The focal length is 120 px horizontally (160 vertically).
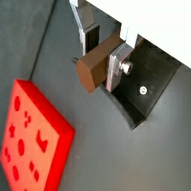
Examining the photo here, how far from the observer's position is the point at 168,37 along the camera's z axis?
65 mm

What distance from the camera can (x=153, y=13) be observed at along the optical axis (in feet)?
0.215

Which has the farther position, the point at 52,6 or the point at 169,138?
the point at 52,6

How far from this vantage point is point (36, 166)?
0.281 meters

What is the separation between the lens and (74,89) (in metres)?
0.283

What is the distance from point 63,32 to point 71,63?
0.249 feet

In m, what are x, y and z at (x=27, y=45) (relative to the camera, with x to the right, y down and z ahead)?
(-0.201, -0.116, 0.353)

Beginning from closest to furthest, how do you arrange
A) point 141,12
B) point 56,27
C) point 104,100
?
point 141,12 → point 104,100 → point 56,27

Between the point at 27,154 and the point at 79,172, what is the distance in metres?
0.147

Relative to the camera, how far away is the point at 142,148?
195 millimetres

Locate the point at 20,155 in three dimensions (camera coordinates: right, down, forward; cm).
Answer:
(-20.5, 12.6, 32.7)

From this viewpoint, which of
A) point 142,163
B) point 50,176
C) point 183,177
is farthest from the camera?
point 50,176

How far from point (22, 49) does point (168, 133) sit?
405mm

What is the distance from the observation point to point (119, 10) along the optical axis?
80mm

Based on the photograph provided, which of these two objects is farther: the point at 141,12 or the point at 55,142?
the point at 55,142

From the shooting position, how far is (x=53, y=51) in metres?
0.329

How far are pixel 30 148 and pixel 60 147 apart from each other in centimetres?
10.1

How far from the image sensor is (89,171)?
254 millimetres

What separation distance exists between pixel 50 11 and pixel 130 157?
34.7 centimetres

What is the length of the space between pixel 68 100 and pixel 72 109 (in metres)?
0.023

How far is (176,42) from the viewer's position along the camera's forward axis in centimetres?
6.3

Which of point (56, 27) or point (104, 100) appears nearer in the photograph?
point (104, 100)

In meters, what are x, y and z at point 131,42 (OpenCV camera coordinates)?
(0.034, -0.036, 0.102)
